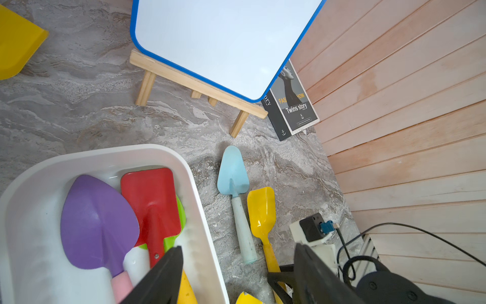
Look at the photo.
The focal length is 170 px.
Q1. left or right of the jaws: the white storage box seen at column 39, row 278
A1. Left.

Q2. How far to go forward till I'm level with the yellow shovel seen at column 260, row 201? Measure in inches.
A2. 7.8in.

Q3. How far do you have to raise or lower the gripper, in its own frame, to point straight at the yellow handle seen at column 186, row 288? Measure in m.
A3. 0.151m down.

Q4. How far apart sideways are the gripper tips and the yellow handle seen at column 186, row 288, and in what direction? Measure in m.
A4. 0.066m to the left.

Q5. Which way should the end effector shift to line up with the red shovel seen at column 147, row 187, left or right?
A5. Left.

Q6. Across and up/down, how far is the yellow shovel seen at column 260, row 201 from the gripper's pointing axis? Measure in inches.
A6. 1.7in to the right, 5.4in down.

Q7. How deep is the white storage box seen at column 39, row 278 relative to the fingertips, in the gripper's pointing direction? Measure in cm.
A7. 3.3cm.

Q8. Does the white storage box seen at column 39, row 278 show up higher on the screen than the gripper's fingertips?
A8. No.

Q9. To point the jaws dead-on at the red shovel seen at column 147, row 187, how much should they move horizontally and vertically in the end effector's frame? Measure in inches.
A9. 4.9in to the left, 2.1in down.

